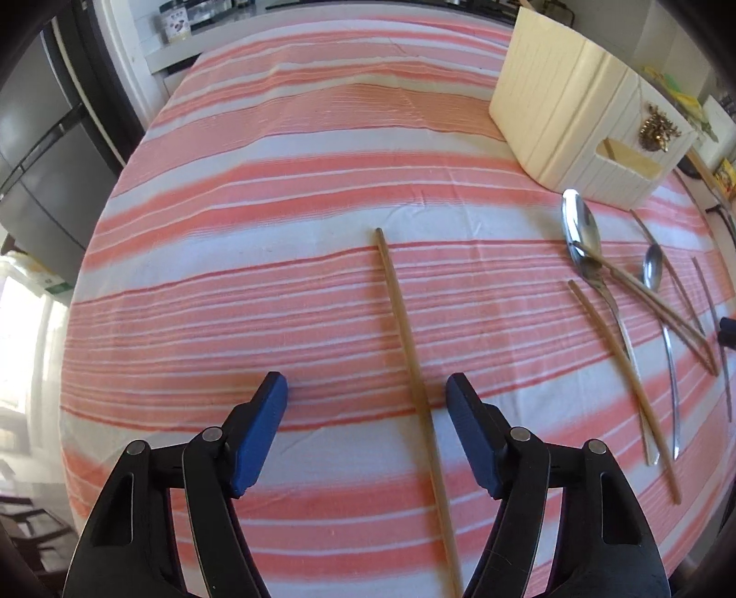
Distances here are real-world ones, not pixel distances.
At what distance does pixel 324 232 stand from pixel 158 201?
141 mm

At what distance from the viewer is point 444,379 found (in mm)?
122

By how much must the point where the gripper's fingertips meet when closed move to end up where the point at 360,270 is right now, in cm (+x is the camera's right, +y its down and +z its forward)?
(-0.2, -5.1, 1.0)

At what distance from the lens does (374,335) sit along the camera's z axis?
0.425 feet

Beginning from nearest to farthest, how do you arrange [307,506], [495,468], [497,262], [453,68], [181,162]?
[495,468]
[307,506]
[497,262]
[181,162]
[453,68]

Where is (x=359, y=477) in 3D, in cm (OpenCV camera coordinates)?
(-0.3, 7.4, 10.5)

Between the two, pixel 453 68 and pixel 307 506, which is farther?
pixel 453 68

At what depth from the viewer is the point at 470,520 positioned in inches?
3.77

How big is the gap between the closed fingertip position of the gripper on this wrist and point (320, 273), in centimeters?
5.6

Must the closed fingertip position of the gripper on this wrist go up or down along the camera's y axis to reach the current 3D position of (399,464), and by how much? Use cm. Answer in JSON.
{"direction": "down", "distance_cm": 3.4}

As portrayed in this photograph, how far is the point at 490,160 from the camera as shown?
0.18m

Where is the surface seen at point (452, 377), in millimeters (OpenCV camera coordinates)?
(36, 30, 110)

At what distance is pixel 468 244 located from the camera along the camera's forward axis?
15.0 cm

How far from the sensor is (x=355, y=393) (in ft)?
0.39

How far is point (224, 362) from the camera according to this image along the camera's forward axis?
12.2 cm

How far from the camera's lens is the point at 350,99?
20.4cm

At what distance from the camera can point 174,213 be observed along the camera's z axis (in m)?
0.16

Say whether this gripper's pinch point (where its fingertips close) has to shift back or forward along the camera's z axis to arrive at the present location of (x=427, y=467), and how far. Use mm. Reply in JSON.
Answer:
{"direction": "back", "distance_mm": 23}

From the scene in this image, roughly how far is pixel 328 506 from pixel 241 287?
11.4 centimetres

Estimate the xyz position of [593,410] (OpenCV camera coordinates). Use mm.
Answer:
(129, 60, 114)

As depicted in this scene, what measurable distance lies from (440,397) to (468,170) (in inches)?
5.92

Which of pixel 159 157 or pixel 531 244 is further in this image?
pixel 159 157

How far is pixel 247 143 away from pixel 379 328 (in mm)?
173

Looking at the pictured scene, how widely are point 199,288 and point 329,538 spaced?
14.1 centimetres

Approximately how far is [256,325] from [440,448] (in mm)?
102

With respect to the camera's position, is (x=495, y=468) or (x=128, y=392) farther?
(x=128, y=392)

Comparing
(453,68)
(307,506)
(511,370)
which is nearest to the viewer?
(307,506)
